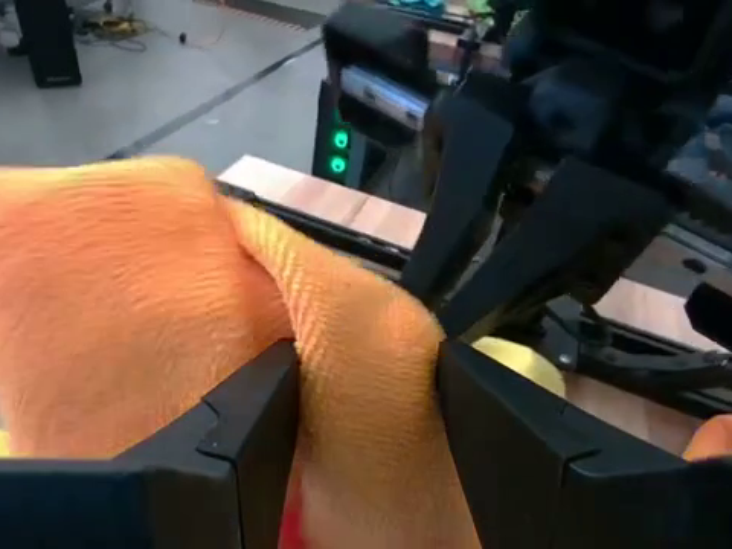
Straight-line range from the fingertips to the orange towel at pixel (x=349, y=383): 13mm.
